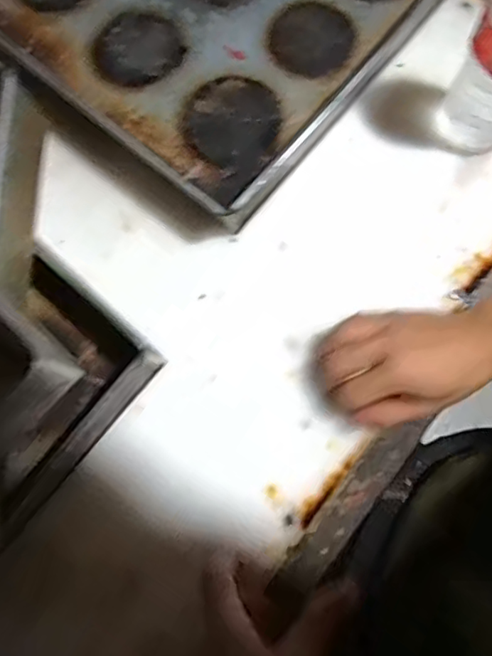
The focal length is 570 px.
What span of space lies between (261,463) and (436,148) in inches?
11.81

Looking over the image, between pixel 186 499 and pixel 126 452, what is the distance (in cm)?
5.6

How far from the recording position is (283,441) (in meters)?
0.463

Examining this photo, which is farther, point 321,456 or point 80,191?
point 80,191

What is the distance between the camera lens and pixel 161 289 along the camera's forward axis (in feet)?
1.586

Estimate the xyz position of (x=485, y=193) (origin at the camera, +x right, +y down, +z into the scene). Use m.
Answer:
(0.212, -0.116, 0.470)

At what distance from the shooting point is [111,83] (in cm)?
51.6

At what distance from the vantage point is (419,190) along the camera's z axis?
1.571 ft

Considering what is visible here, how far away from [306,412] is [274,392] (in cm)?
2.9

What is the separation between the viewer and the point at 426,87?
48.1 centimetres

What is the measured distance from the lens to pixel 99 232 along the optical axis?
49.4 cm

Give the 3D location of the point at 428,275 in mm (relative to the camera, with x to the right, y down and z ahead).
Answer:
(153, -43, 464)

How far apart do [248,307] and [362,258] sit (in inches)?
4.08

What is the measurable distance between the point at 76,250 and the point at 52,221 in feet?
0.108

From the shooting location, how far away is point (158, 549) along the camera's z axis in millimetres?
459

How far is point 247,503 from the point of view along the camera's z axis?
45.8cm

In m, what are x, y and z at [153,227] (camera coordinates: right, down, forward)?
(-0.077, -0.087, 0.493)

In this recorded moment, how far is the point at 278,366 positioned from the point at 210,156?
0.192m

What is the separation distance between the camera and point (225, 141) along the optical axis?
49.6 cm
